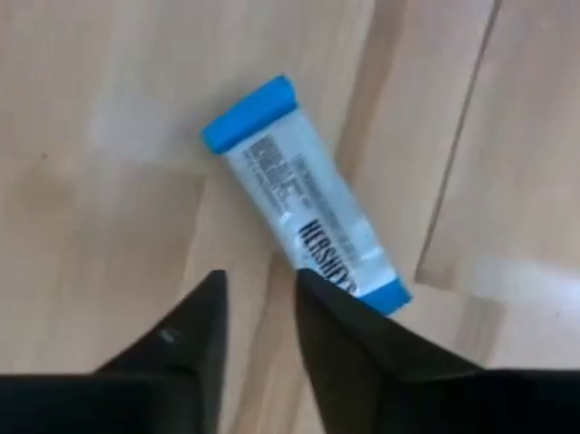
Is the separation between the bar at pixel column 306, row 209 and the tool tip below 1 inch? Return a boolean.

false

